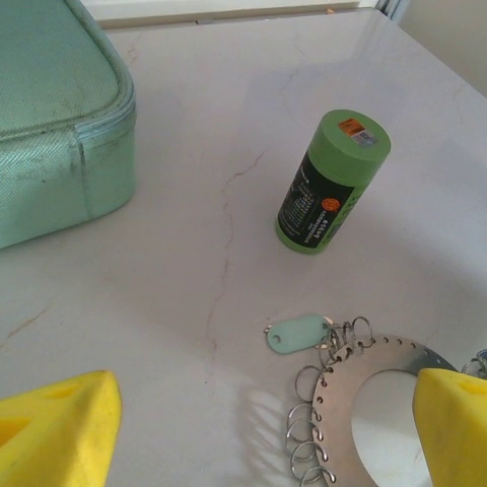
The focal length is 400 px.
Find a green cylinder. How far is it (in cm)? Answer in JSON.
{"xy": [346, 152], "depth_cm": 24.5}
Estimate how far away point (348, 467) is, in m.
0.24
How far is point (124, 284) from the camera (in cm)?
27.1
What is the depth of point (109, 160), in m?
0.26
